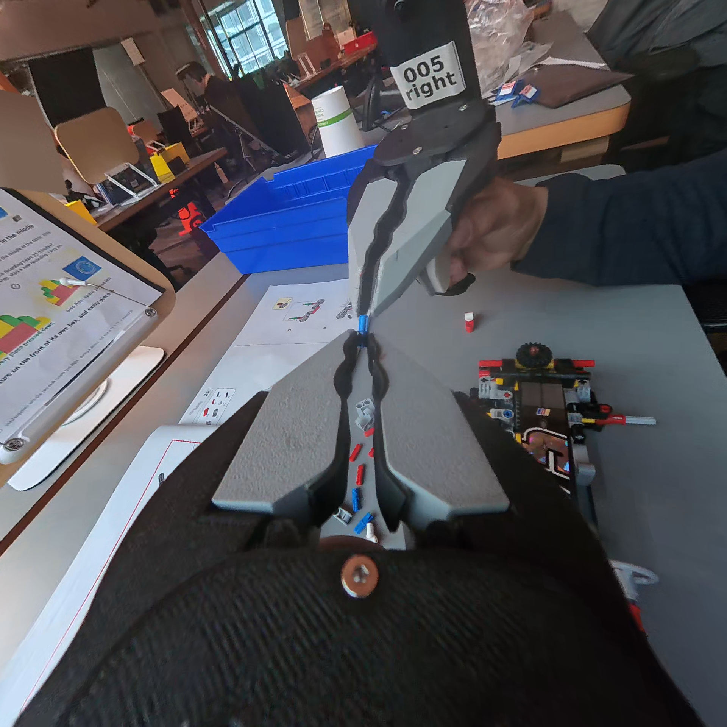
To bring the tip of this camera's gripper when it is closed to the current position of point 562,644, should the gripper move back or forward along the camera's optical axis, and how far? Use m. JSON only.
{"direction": "back", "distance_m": 0.109}

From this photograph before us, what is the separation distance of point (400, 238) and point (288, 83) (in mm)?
3765

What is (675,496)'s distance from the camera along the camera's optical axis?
0.579 ft

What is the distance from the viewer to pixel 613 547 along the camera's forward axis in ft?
0.557

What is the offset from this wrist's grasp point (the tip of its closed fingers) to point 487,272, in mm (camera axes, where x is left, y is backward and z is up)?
(-148, -213, 95)

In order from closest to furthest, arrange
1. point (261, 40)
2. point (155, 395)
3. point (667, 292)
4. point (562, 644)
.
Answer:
point (562, 644) → point (667, 292) → point (155, 395) → point (261, 40)

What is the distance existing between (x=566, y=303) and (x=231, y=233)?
485 mm

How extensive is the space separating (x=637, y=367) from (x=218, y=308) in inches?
21.47

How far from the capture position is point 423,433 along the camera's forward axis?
0.081 meters

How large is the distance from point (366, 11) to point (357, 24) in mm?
5756

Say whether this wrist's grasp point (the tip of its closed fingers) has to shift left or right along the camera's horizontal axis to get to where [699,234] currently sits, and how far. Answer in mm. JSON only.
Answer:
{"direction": "right", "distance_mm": 274}

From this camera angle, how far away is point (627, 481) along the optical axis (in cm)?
18.8

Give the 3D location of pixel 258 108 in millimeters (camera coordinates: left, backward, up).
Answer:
(273, -795, 665)

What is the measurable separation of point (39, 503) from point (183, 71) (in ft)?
19.530

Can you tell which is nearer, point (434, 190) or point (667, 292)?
point (434, 190)

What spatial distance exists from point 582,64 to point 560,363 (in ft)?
2.246

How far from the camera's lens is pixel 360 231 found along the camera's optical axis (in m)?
0.175

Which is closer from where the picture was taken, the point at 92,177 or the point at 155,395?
the point at 155,395

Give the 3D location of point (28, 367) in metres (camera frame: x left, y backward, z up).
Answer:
(0.348, -0.317, -0.004)

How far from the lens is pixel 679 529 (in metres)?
0.166

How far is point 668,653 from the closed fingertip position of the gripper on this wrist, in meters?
0.204

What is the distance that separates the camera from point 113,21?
476.4cm

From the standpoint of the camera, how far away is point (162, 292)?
1.414 feet

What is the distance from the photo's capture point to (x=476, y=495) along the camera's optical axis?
2.61 inches

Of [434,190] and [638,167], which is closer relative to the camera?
[434,190]

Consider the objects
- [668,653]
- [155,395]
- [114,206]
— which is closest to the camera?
[668,653]

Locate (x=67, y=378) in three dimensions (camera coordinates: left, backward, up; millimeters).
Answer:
(321, -331, -16)
